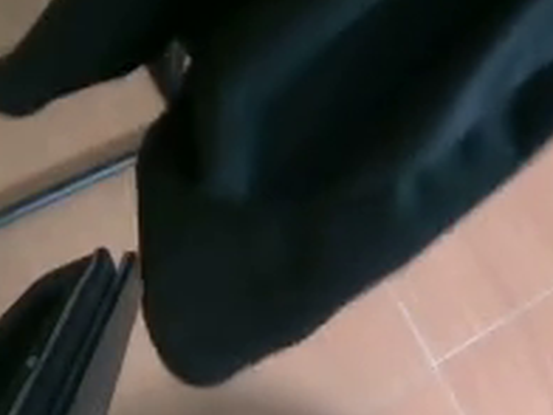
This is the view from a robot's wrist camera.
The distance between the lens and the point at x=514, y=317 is 1352 mm.
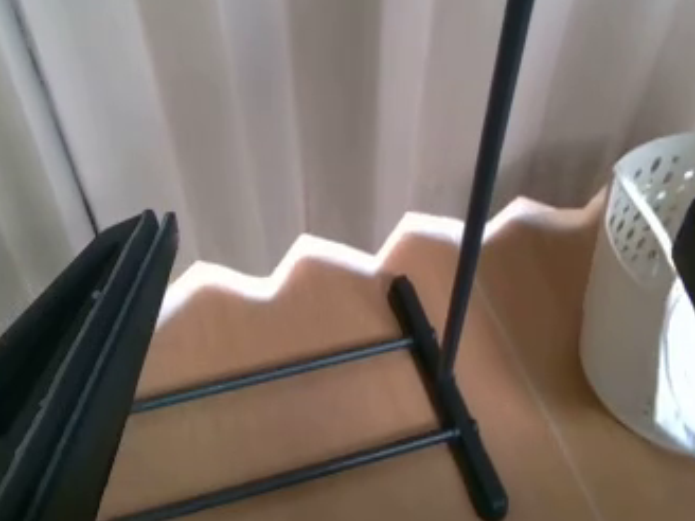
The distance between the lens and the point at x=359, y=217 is 1126 mm.
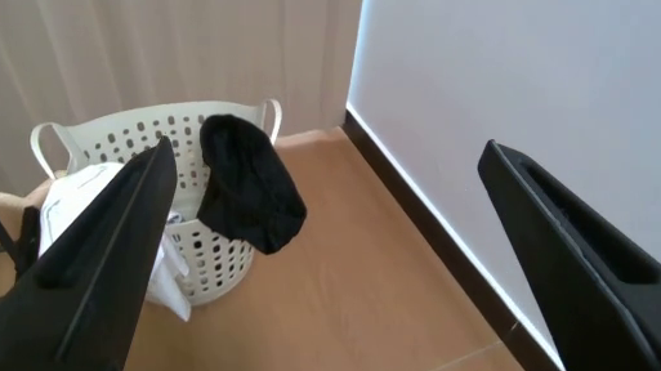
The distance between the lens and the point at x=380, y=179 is 1278 mm.
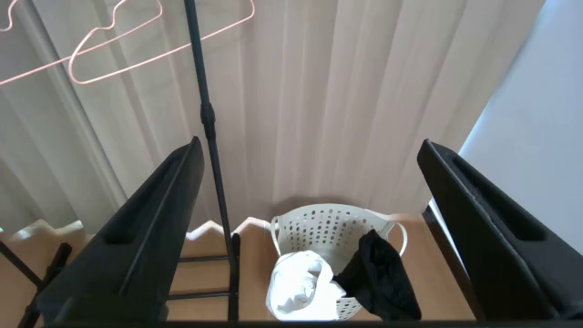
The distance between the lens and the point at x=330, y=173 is 1297 mm.
